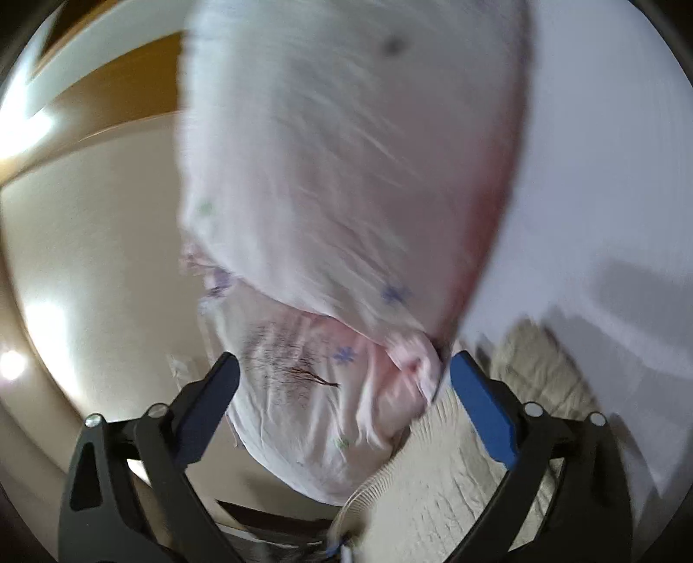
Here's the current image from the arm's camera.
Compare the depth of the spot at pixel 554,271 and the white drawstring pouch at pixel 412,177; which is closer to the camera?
not in the image

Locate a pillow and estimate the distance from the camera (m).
346,173, 0.220 m

